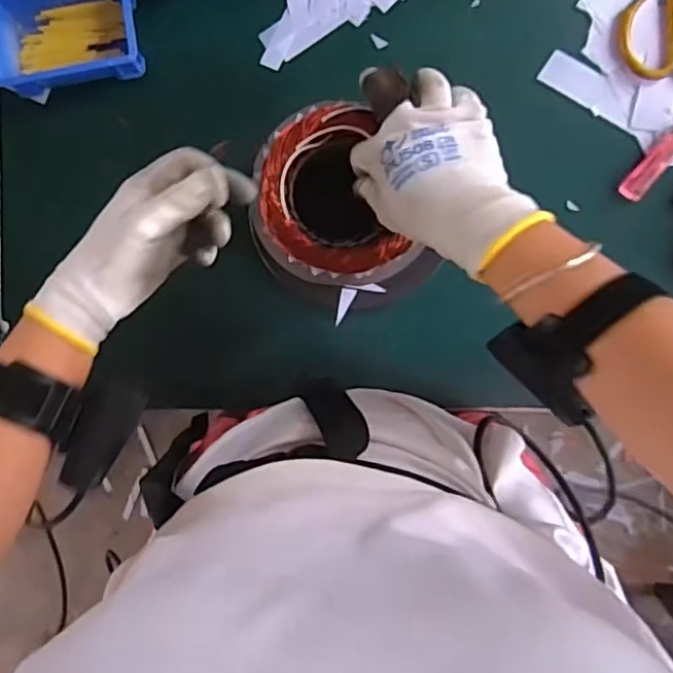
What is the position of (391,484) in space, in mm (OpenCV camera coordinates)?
(25, 78, 364)

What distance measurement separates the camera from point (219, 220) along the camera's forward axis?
1.372 feet

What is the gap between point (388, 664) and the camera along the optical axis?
0.730ft

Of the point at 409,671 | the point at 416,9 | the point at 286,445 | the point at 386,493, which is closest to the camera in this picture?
the point at 409,671

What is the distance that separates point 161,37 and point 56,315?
0.381m

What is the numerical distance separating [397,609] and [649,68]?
57.6cm

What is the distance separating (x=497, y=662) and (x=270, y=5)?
1.924 feet

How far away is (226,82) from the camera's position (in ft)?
2.011

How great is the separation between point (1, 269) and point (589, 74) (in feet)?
2.018

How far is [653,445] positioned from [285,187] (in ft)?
0.959

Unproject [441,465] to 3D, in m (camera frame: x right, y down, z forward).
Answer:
(0.057, 0.075, 0.410)

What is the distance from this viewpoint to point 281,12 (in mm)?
598

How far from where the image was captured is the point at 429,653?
0.226m

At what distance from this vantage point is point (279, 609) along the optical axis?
24.0 cm

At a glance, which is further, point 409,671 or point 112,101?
point 112,101

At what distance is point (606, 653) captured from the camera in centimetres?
24.1

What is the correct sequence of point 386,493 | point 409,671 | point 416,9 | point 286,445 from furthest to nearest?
point 416,9 > point 286,445 > point 386,493 > point 409,671

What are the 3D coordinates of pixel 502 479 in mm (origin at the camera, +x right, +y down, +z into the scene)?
(96, 85, 432)

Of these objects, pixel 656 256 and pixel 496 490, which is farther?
pixel 656 256

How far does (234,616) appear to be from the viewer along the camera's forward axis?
0.769ft

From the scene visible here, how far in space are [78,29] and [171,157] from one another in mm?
301

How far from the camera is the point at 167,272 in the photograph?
1.413 feet
